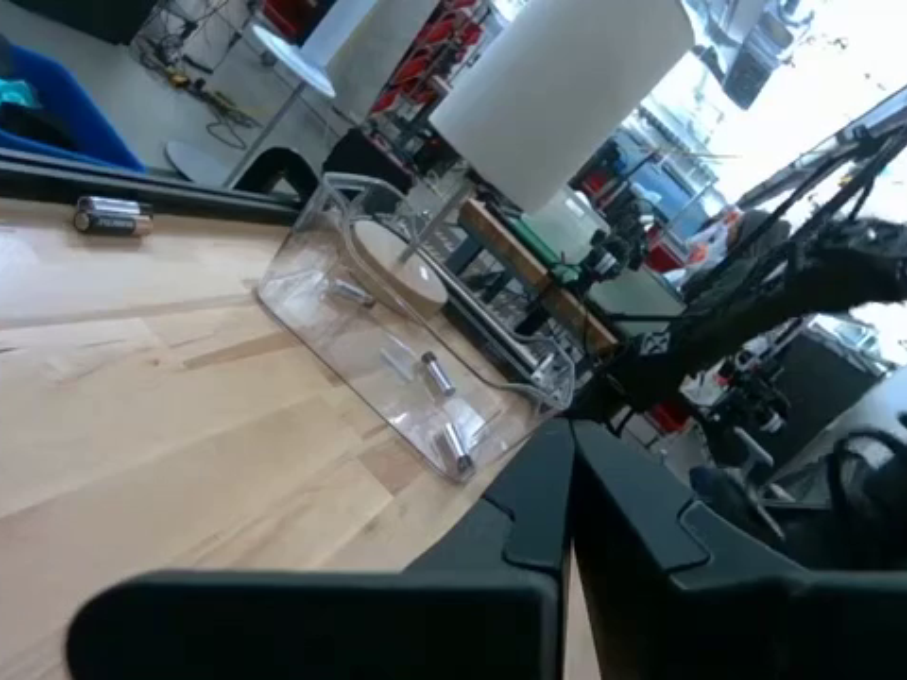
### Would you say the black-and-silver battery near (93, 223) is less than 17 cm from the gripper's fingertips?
No

